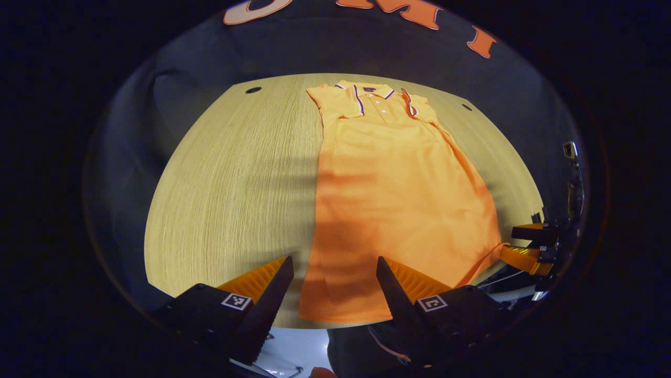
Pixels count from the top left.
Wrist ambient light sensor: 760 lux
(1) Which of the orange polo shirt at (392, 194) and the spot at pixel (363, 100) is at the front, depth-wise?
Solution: the orange polo shirt at (392, 194)
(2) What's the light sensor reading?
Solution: The wrist ambient light sensor reads 760 lux.
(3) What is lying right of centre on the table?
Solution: An orange polo shirt
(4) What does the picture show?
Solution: An orange polo shirt lies spread on a wood-grain table, seen through a fisheye camera with gripper jaws at the bottom and large orange lettering on the dark background above.
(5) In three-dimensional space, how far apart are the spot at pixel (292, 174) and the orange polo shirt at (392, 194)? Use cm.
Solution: 14.9 centimetres
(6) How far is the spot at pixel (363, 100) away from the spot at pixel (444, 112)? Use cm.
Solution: 28.5 centimetres
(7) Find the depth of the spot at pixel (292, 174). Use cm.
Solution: 24.3 centimetres
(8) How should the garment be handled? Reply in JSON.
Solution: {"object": "orange polo shirt", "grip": "pinch the fabric gently at an edge or corner", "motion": "lift slowly and smooth out wrinkles before folding", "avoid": "pulling hard on the collar or buttons"}
